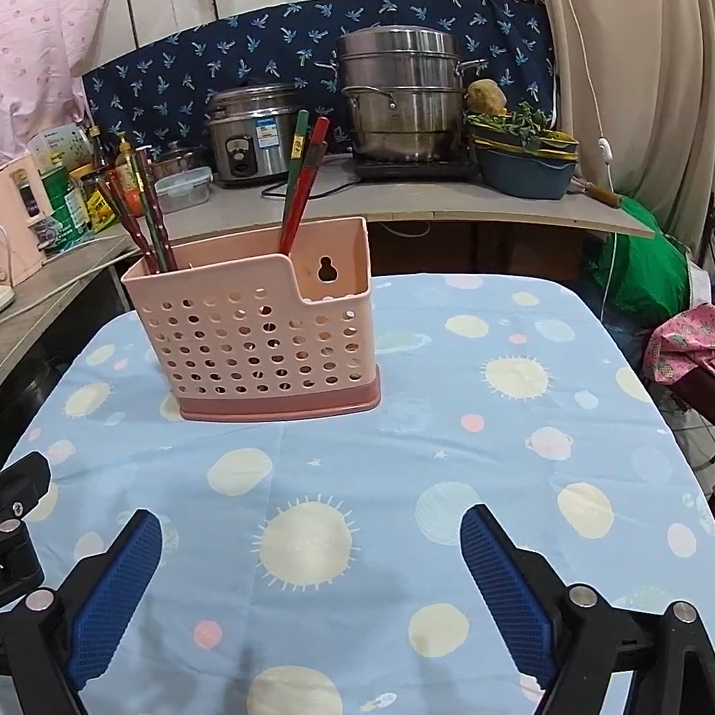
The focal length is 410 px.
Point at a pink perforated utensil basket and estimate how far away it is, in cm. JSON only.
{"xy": [253, 332], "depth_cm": 29.5}
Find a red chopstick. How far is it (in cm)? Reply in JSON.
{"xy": [315, 151], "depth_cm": 24.4}
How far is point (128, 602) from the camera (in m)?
0.083
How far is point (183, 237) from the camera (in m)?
0.680
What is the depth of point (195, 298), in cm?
27.9
